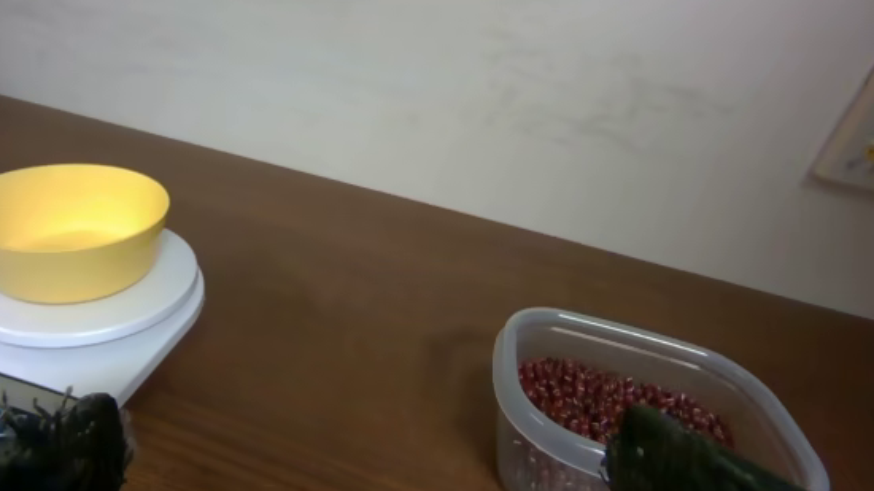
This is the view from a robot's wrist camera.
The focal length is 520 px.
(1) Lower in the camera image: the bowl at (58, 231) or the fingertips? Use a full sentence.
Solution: In the camera image, the fingertips appear lower than the bowl at (58, 231).
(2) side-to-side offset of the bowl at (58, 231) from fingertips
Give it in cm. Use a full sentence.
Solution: Measured left/right from the fingertips, the bowl at (58, 231) sits 22.7 cm to the left.
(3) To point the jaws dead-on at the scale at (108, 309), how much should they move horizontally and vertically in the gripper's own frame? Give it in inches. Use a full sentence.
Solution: To center the scale at (108, 309) on the tool axis, the gripper moves 6.4 in to the left and 3.9 in down.
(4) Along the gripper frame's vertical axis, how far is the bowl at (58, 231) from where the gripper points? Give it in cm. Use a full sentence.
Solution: The up/down move of the end effector in its own frame that lines it up with the bowl at (58, 231) is 7.8 cm down.
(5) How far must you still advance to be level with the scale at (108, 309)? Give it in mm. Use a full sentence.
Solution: The along-axis distance from the fingertips to the scale at (108, 309) works out to 192 mm.
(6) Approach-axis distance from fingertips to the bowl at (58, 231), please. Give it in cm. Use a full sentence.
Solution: The bowl at (58, 231) lies ahead of the gripper tips, along the gripper axis, by 26.1 cm.
